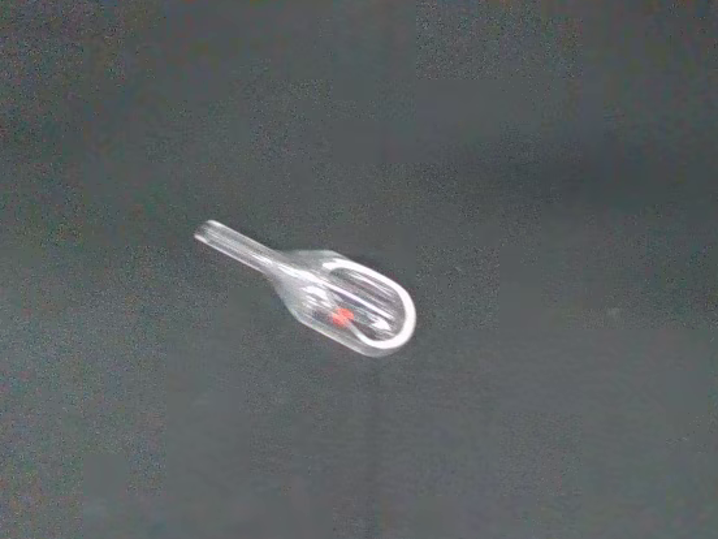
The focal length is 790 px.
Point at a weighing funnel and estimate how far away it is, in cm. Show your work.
Pixel: (332, 296)
Edge pixels: (202, 224), (412, 336)
Size in the image = √((412 - 202)² + (336 - 224)²) = 238 px
Actual size ≈ 11.5 cm
Distance from the camera = focal length × actual size / size in the image = 790 × 11.5 / 238 = 38.2 cm
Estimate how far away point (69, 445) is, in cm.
32.8
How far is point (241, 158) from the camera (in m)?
0.406
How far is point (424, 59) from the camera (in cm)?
45.5
